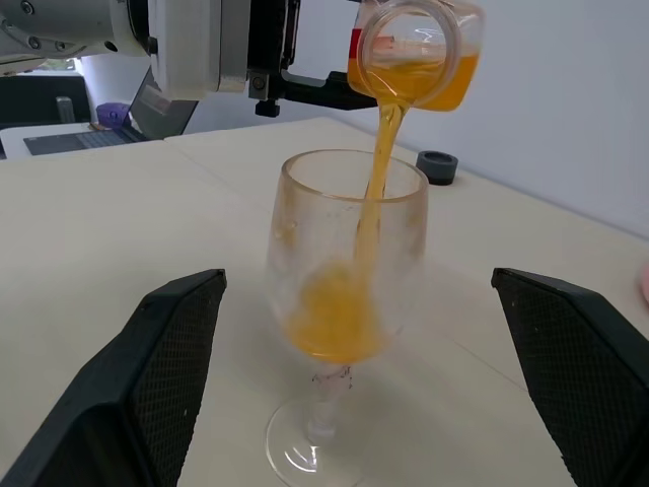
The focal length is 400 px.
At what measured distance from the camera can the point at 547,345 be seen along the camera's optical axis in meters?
0.08

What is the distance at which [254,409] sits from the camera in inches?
10.17

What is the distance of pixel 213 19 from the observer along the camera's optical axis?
14.5cm

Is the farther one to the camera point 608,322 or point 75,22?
point 75,22

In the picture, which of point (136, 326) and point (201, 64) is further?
point (201, 64)

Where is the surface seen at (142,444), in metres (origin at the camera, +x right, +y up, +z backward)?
(-0.028, -0.031, -0.062)

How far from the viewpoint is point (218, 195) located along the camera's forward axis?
0.53 meters

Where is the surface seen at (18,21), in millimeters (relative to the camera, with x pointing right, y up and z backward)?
(-148, 110, -195)

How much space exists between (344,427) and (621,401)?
212 millimetres

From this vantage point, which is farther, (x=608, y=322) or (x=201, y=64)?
(x=201, y=64)

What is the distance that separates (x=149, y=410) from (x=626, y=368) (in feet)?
0.24

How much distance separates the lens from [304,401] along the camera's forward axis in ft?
0.88

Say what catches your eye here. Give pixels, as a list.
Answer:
- wine glass (345, 303)

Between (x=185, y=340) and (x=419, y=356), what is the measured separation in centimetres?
26.6

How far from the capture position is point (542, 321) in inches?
3.23

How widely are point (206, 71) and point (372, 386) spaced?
225 millimetres

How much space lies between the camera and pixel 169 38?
0.15m

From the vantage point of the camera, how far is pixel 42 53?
0.20 meters
